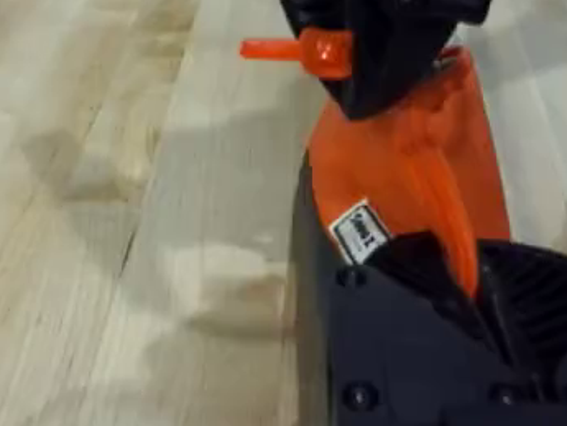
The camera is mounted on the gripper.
The camera depth at pixel (465,252) is 17.2 cm.
The camera depth at pixel (211,346) is 30.3 cm.
The camera depth at pixel (76,344) is 30.0 cm.
